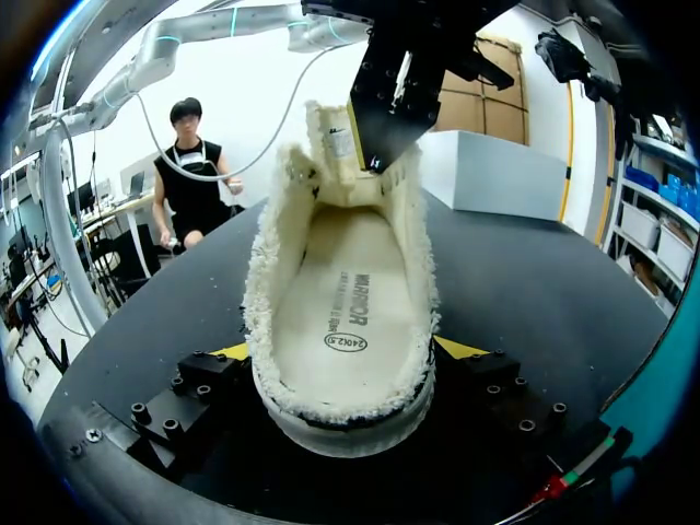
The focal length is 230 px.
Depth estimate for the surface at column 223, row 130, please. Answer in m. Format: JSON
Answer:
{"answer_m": 1.368}
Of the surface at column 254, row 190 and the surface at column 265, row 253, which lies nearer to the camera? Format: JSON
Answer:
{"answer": "surface at column 265, row 253"}
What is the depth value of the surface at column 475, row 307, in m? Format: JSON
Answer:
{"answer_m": 0.148}
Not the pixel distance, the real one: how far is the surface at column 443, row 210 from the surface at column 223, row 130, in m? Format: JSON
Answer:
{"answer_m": 1.756}
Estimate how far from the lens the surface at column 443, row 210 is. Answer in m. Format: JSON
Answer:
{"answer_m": 0.369}
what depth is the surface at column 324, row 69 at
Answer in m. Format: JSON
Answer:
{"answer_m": 1.145}
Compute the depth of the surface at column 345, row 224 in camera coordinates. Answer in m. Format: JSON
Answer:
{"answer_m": 0.173}
